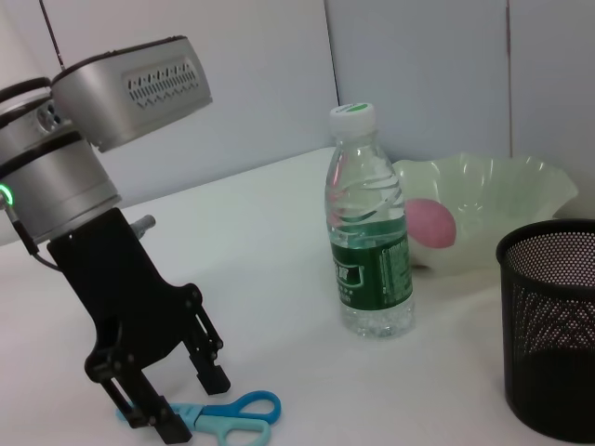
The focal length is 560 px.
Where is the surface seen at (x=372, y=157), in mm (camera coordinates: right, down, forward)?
(49, -47, 397)

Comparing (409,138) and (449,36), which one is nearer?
(449,36)

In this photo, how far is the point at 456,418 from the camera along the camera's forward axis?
355 millimetres

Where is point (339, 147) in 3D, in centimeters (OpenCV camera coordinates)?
(2.6, -5.5, 40.0)

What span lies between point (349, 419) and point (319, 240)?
11.12 inches

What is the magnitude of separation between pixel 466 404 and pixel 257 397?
141 mm

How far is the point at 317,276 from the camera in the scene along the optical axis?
1.812 feet

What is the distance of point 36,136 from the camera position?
12.32 inches

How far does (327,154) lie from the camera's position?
0.92m

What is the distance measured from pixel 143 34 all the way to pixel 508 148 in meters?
0.51

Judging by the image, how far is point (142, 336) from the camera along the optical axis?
337mm

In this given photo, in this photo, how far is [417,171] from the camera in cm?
64.3

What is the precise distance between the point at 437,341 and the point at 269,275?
0.20 meters

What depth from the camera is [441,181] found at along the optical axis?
0.64m

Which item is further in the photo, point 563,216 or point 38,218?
point 563,216

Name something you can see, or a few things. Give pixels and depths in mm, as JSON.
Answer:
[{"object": "bottle", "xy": [371, 252], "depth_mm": 407}, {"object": "scissors", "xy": [233, 413], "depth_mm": 383}]

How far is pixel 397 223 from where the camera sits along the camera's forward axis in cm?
40.8

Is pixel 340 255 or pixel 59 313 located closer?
pixel 340 255
